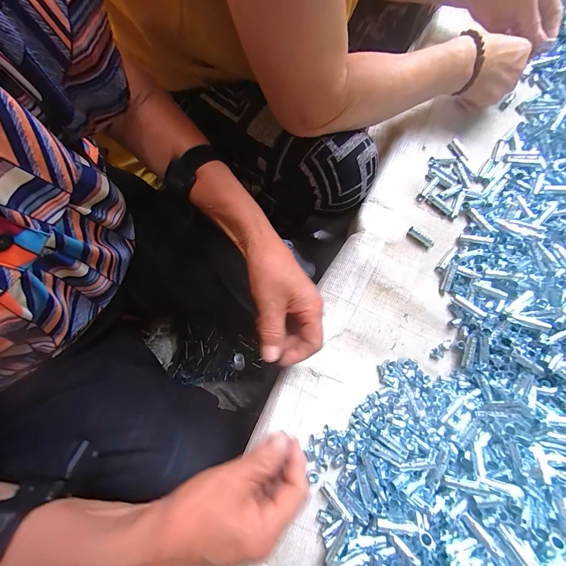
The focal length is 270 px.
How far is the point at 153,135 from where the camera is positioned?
0.911ft

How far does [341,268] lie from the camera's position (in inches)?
13.63

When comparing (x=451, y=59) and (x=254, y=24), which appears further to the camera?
(x=451, y=59)

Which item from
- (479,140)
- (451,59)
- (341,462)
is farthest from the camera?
(479,140)

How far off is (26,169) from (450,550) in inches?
19.64

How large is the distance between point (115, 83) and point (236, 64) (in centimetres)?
16.7

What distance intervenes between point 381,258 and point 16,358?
0.426 m

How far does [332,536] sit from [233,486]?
163mm

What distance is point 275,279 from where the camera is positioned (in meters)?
0.250

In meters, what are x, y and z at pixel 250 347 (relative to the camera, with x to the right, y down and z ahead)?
(-0.078, 0.154, 0.634)

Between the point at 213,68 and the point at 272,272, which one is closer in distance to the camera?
the point at 272,272

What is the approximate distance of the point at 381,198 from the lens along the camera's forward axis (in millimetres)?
373

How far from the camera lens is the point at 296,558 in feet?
0.905

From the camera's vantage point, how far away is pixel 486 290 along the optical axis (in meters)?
0.341

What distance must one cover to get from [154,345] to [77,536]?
0.284 m

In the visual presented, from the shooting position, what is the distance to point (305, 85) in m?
0.281

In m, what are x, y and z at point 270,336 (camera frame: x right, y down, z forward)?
(-0.012, 0.050, 0.250)

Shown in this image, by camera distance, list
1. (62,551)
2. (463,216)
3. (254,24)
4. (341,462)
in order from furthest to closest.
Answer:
(463,216) → (341,462) → (254,24) → (62,551)

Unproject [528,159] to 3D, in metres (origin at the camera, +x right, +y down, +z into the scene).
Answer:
(0.377, -0.190, 0.408)

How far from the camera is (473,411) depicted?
0.315m

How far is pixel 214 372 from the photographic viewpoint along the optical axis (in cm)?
63.3

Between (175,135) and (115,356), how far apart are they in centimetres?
29.9

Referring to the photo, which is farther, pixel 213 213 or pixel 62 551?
pixel 213 213
